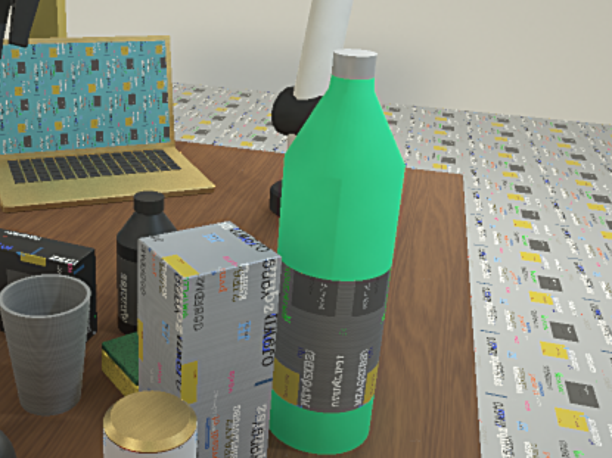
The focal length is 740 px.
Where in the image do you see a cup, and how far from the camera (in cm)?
(46, 339), 56.6 cm

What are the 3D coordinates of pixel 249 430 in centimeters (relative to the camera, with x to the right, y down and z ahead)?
(-4.0, 14.2, 52.3)

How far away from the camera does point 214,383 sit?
486 mm

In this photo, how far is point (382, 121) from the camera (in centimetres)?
52.7

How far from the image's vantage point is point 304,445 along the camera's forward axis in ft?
1.966

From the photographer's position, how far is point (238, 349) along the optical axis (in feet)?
1.600

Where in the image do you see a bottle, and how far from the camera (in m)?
(335, 262), 0.535 m

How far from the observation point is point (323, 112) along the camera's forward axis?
1.711 feet

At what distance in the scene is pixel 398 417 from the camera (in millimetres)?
657

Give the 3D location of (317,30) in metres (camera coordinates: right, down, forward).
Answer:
(0.015, -0.262, 0.973)

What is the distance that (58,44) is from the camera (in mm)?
1158

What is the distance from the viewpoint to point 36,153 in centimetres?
117.5

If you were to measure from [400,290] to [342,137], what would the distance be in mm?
396
